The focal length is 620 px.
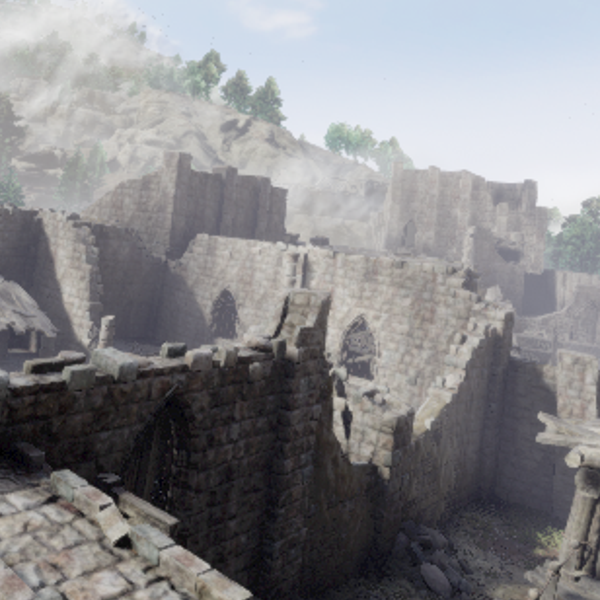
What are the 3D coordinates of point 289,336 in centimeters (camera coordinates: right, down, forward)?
(-39, 79, 1618)

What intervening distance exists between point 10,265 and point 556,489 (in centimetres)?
2560

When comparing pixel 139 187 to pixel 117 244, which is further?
pixel 139 187

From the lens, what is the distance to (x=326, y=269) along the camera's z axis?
32573 millimetres

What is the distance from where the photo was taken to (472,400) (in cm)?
2704

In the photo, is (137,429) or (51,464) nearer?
(51,464)

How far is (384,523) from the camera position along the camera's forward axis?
66.8ft

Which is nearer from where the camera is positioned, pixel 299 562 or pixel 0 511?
pixel 0 511

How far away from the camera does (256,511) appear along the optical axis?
1524 cm

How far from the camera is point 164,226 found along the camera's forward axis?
38.6m

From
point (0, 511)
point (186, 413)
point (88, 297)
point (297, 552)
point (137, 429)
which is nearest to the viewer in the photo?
point (0, 511)

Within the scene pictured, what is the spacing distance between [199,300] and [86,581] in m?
30.6

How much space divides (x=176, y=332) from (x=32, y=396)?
28.8 meters

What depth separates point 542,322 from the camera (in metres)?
73.8

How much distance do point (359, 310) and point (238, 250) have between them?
791cm

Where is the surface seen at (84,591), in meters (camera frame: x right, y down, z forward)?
(-2.20, 2.83, 6.61)

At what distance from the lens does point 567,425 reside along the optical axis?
17441 millimetres

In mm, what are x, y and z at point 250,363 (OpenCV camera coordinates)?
(-1185, 1288, 14137)

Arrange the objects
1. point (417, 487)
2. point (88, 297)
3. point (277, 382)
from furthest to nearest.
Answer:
1. point (88, 297)
2. point (417, 487)
3. point (277, 382)

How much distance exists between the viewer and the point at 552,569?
14890mm

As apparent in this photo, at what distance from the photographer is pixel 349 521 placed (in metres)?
19.1

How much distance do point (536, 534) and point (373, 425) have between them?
9417 mm

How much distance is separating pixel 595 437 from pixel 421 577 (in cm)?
650
